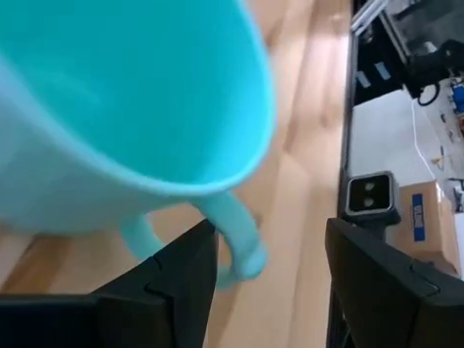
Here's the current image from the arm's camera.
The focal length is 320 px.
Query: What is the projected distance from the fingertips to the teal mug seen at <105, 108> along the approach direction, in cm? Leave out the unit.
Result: 6.0
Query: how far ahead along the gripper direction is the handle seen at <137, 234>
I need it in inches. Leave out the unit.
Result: 1.6
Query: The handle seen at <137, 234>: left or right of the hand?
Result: left
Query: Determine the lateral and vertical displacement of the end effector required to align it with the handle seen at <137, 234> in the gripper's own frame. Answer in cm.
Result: left: 6.6 / down: 2.4
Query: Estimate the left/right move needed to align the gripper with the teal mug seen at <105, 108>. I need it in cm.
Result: left: 8.1
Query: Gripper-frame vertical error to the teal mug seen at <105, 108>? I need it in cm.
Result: up: 3.5
